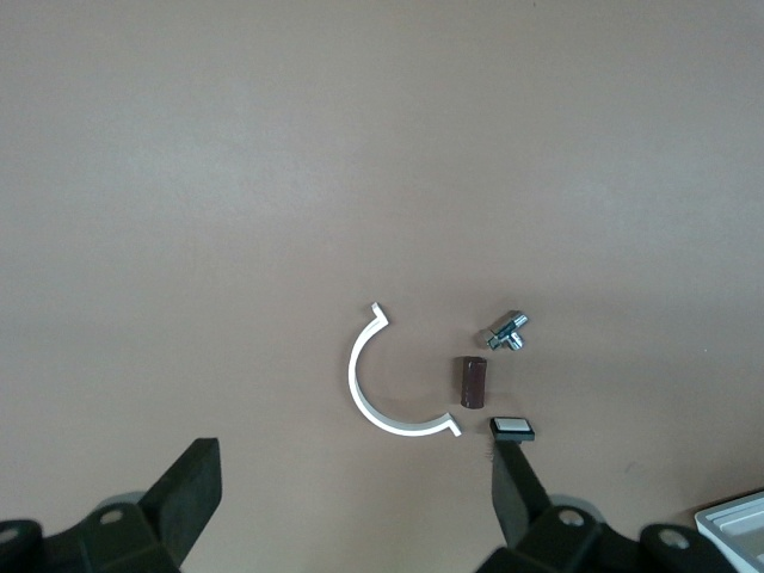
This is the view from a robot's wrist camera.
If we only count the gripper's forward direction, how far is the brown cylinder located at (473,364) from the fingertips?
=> Approx. 16.0 inches.
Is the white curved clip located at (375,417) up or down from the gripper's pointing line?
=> Down.
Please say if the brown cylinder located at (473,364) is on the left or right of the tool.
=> Right.
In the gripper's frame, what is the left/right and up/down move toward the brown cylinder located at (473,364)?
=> 4.7 inches right, then 2.5 inches down.
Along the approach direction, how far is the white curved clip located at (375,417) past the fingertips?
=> Approx. 16.2 inches.
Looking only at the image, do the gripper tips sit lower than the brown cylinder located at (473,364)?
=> Yes.
